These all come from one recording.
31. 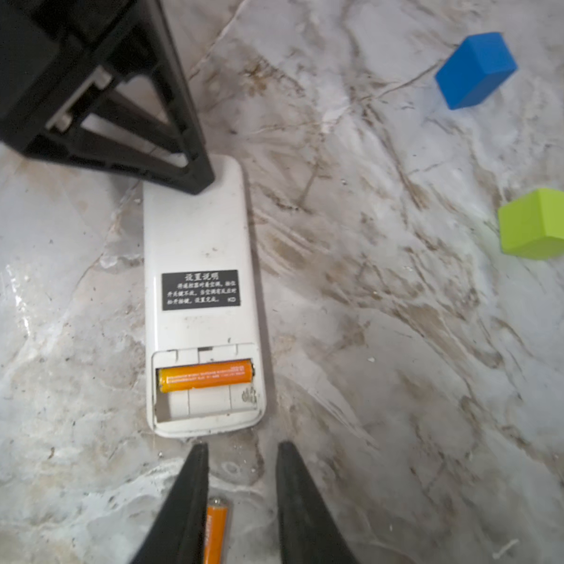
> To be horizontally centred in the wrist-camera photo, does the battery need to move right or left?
Right.
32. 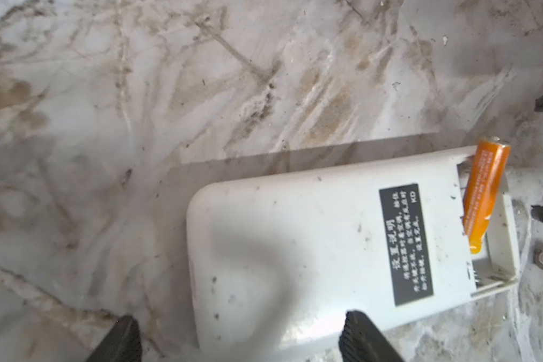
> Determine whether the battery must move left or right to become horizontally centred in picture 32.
Left.
